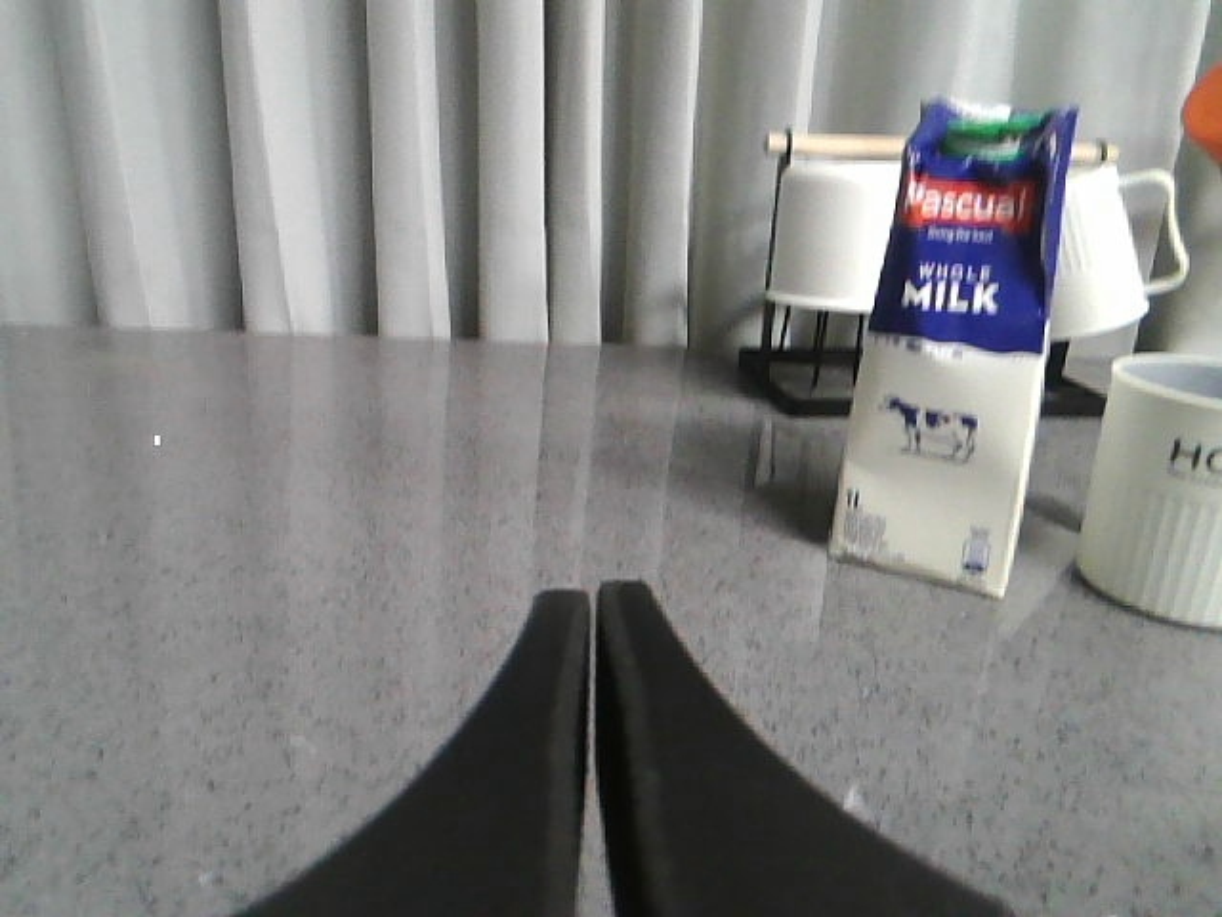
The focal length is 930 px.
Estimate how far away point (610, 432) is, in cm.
58.0
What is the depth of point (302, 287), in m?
0.749
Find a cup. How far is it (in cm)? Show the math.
Location: (1152, 526)
Edges: (1149, 354), (1149, 612)
Span in the image = 612 - 354 = 258 px
Physical span ≈ 11.4 cm
Depth = focal length · physical span / span in the image = 930 · 11.4 / 258 = 41.1 cm
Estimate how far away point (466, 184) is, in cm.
75.5
